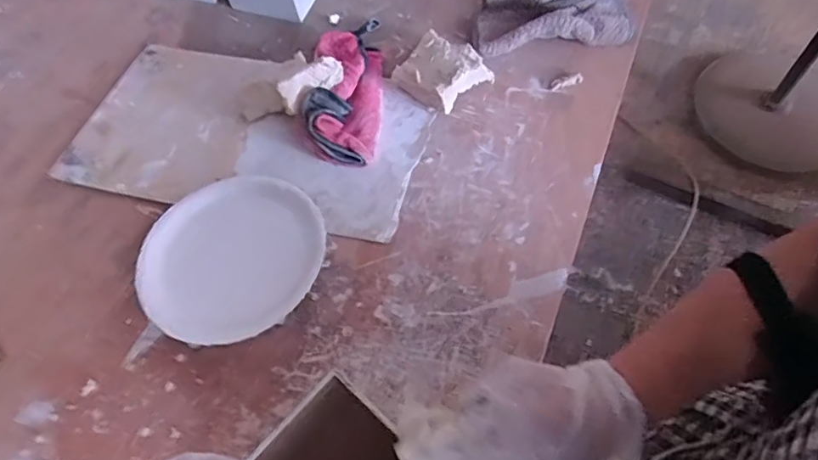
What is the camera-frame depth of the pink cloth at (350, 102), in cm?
69.8
